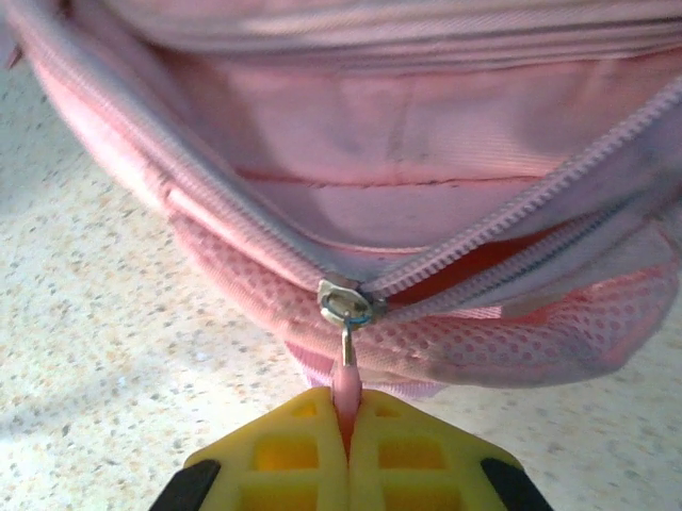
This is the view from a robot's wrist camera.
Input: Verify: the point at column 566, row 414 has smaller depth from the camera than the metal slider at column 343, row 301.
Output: No
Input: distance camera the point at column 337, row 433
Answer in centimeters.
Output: About 7.1 centimetres
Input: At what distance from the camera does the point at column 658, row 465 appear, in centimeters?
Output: About 14.3 centimetres
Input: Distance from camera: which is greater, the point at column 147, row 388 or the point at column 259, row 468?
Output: The point at column 147, row 388
